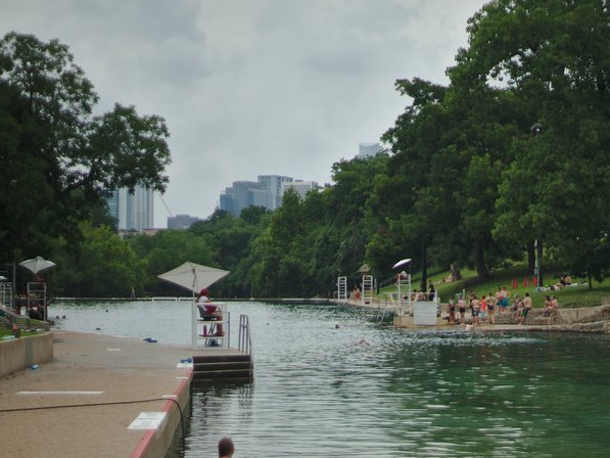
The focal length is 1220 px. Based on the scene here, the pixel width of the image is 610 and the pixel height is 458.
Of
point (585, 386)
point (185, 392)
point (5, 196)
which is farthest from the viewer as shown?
point (5, 196)

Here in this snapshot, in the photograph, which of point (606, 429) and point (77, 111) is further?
point (77, 111)

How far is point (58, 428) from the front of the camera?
60.6 feet

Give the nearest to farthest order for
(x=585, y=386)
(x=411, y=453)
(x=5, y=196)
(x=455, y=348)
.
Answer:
(x=411, y=453), (x=585, y=386), (x=455, y=348), (x=5, y=196)

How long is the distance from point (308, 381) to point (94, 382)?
1051cm

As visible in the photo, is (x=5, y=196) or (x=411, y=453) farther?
(x=5, y=196)

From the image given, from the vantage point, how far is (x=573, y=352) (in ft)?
150

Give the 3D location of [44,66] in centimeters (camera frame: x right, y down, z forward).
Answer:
(-1424, -889, 6849)

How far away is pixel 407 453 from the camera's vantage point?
2157 centimetres

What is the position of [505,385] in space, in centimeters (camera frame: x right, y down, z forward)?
(553, 434, 3340)

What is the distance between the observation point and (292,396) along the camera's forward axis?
104ft

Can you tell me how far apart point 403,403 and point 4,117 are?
3498cm

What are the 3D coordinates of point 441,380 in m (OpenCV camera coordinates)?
(4.01, 4.45, 35.60)

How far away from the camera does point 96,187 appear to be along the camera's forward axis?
70979mm

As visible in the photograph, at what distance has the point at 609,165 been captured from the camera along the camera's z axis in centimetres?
6028

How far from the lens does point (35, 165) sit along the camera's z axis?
61884mm

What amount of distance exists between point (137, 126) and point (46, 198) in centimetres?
1010

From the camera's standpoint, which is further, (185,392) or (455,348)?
(455,348)

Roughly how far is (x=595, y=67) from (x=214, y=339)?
1120 inches

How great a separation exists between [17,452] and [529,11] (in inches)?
2200

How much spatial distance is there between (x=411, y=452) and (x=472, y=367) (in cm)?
1859

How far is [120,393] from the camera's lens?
79.2 feet

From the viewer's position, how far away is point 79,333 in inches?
2010
